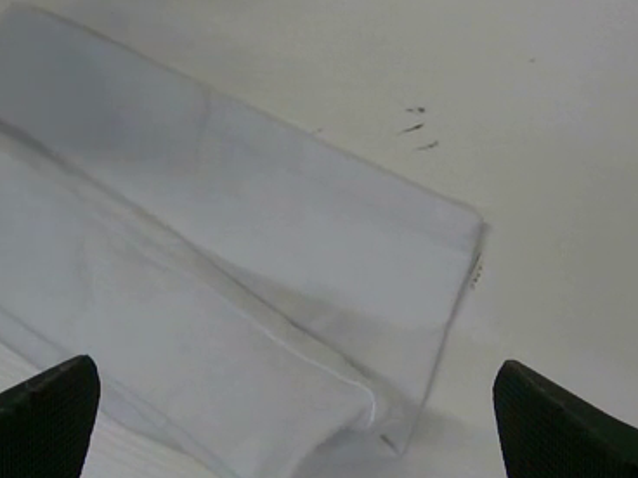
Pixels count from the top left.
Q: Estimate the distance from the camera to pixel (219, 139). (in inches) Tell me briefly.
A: 15.7 inches from the camera.
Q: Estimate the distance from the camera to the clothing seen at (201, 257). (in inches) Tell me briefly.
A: 15.0 inches from the camera.
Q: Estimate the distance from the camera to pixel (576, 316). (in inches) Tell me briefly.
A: 14.6 inches from the camera.
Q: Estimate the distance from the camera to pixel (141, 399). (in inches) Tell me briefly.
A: 14.3 inches from the camera.
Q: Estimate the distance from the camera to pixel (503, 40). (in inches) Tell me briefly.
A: 15.9 inches from the camera.
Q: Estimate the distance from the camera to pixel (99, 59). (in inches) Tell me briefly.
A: 16.2 inches from the camera.
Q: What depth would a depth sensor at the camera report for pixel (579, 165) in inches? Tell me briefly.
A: Roughly 15.2 inches from the viewpoint.
